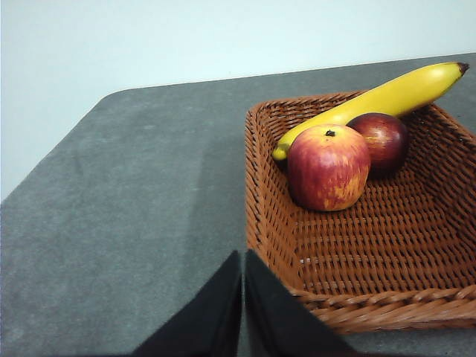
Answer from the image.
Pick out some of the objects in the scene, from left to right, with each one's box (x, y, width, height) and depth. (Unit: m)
- brown wicker basket: [245, 91, 231, 242]; 0.254 m
- yellow banana: [272, 62, 197, 99]; 0.331 m
- red yellow apple: [287, 124, 83, 87]; 0.264 m
- red yellow apple: [347, 112, 62, 65]; 0.303 m

